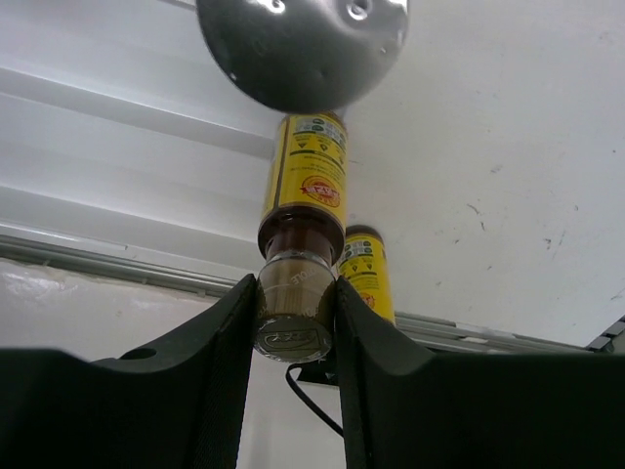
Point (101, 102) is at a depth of 26.2cm.
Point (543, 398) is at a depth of 3.2cm.
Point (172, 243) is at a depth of 31.6cm.
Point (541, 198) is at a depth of 31.7cm.
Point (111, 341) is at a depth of 43.9cm.
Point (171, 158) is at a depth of 29.1cm.
